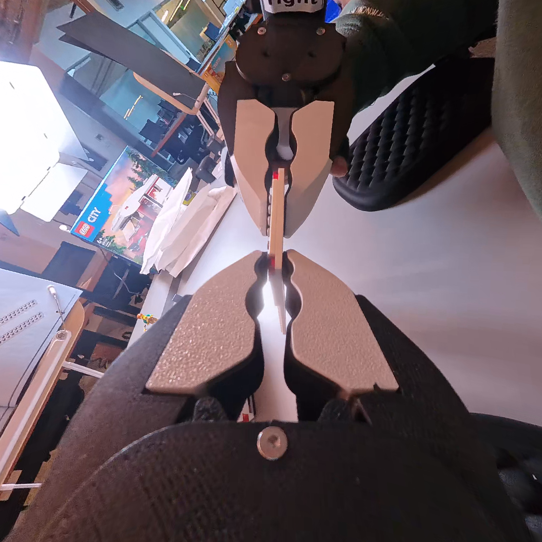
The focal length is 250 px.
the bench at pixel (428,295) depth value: 198 millimetres
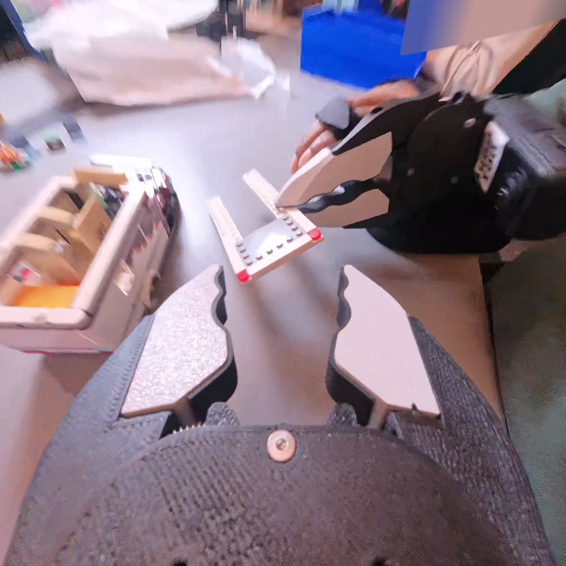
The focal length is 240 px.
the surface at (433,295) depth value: 235 millimetres
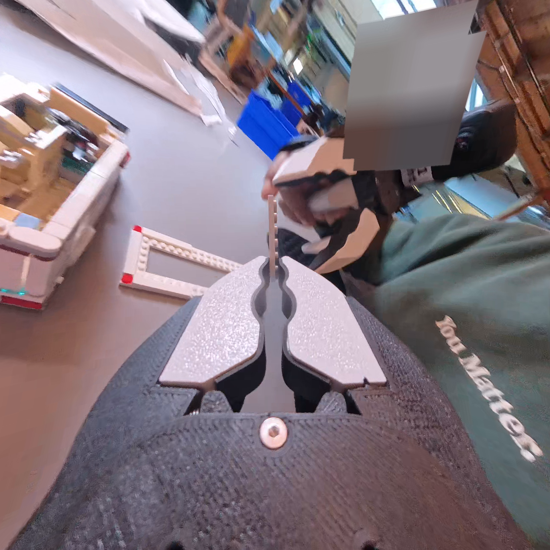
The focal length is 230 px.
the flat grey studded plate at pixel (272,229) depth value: 136 millimetres
